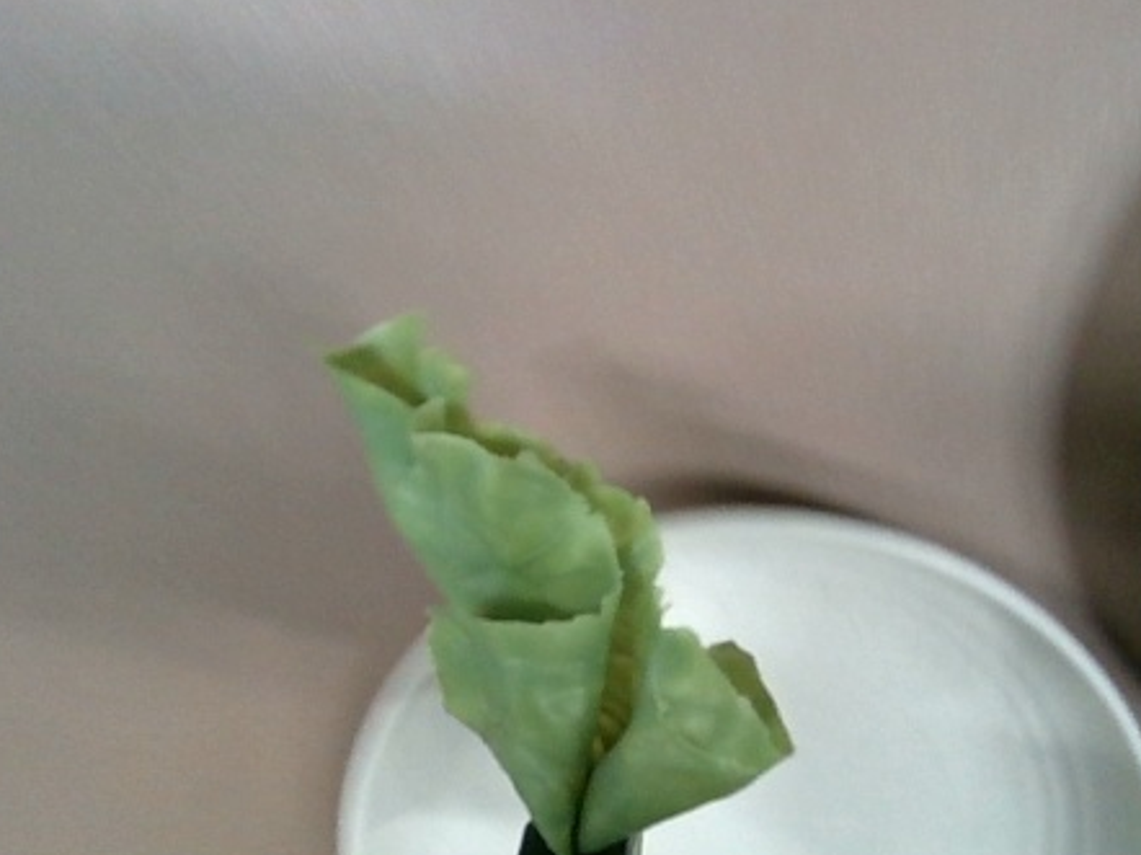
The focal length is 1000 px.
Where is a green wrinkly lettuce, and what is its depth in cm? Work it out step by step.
Location: (618, 721)
Endpoints: (363, 336), (685, 811)
Size in pixels = √((685 − 363)² + (811 − 336)²) = 574 px
Physical size ≈ 7.8 cm
Depth = focal length × physical size / size in pixels = 1000 × 7.8 / 574 = 13.6 cm
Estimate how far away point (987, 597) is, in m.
0.216
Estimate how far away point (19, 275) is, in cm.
23.4
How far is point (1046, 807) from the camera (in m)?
0.238
